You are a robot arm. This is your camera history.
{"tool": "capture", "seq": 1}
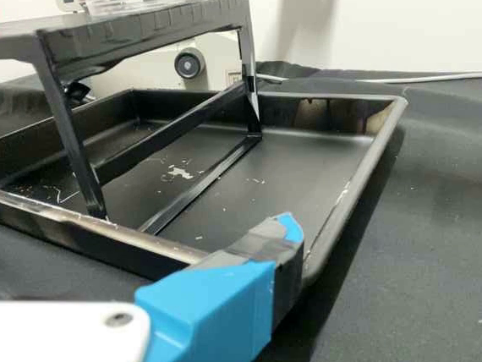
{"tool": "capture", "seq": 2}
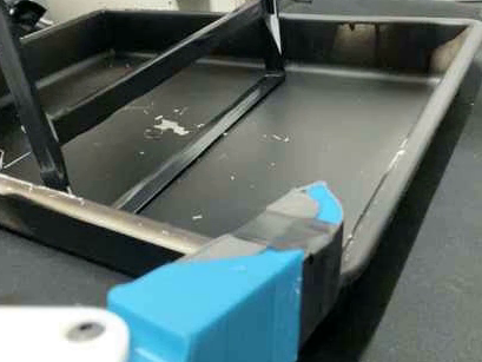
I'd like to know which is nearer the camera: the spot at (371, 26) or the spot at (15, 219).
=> the spot at (15, 219)
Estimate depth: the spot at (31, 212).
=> 23.9 cm
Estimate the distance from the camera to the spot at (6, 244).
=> 27.8 cm
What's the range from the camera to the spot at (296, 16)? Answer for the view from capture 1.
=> 66.5 cm
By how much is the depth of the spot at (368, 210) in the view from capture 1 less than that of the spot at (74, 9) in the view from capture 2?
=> 31.1 cm
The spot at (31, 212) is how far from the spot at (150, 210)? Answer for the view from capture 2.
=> 6.8 cm
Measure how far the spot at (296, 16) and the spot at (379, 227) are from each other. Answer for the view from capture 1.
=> 50.9 cm
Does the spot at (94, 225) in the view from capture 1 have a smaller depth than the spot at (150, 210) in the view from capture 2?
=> yes
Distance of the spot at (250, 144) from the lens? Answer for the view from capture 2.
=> 33.9 cm
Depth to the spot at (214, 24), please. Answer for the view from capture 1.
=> 32.0 cm
